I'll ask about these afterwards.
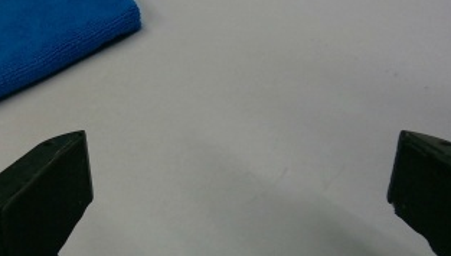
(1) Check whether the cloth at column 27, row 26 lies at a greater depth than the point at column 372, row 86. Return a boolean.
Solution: True
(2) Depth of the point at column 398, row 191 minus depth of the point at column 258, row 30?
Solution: Around -11.6 cm.
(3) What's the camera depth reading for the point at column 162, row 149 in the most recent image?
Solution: Around 16.4 cm.
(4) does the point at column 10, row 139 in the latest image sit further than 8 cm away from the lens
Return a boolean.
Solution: True
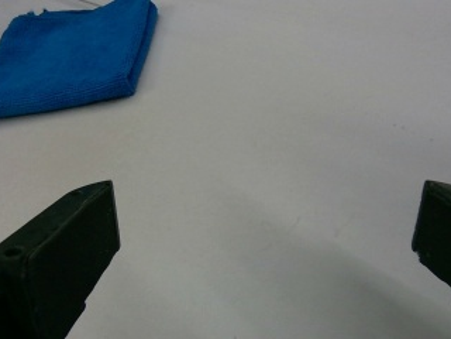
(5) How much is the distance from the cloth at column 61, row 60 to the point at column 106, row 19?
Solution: Around 6.2 cm.
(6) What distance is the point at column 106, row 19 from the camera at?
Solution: Around 30.3 cm.
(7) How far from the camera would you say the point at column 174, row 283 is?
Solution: Around 14.1 cm.
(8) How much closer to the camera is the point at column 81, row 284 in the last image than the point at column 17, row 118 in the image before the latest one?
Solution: 12.5 cm.
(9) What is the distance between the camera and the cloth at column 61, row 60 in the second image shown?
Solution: Around 28.1 cm.
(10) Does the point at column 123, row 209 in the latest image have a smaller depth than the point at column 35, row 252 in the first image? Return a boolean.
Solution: False
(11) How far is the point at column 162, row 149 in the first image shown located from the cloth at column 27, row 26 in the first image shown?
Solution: Around 17.0 cm.
